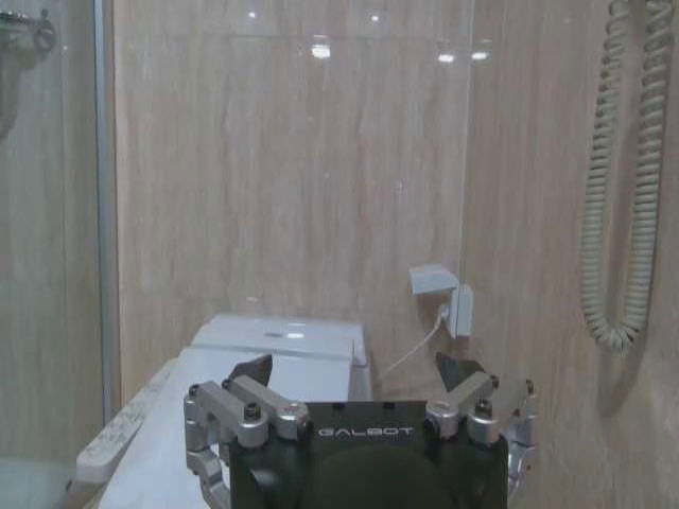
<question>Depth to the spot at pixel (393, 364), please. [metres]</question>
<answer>I'd say 1.026 metres.</answer>
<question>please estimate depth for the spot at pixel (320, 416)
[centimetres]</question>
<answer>Maybe 14.5 centimetres.</answer>
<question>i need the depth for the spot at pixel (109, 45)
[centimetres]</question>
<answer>About 104.0 centimetres from the camera.</answer>
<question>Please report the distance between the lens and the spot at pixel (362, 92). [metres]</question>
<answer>It's about 0.988 metres away.</answer>
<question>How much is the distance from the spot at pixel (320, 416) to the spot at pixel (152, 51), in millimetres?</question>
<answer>Roughly 1206 millimetres.</answer>
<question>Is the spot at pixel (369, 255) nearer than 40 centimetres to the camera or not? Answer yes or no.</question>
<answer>no</answer>
